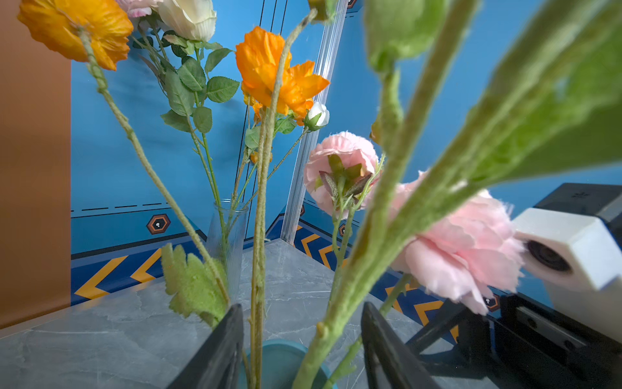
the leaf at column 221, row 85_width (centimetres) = 4
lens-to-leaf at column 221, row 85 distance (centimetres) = 32
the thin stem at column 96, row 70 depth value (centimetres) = 15
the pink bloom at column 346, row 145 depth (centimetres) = 19
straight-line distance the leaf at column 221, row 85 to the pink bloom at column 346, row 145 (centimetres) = 23
